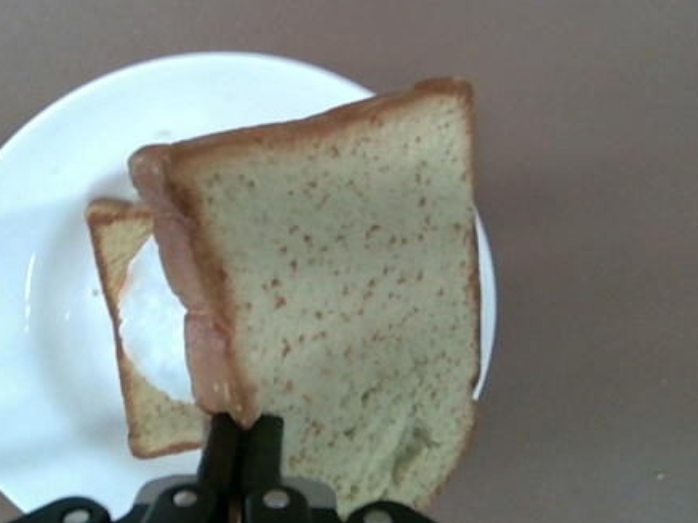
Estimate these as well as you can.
**Question:** Estimate how far from the lens the plate at column 13, row 322 is. Tell me briefly.
**Answer:** It's 24.1 cm away.

**Question:** Estimate how far from the lens the egg-bearing slice at column 149, row 339 is. Tell me briefly.
**Answer:** It's 25.0 cm away.

**Question:** Estimate how far from the lens point column 578, row 256 is. Tell me briefly.
**Answer:** It's 31.1 cm away.

**Question:** Estimate how far from the lens point column 415, row 325 is. Tell me briefly.
**Answer:** It's 18.4 cm away.

**Question:** Estimate how far from the lens point column 460, row 104 is. Tell me briefly.
**Answer:** It's 17.8 cm away.

**Question:** Estimate how far from the lens point column 660, row 227 is. Tell me briefly.
**Answer:** It's 31.7 cm away.

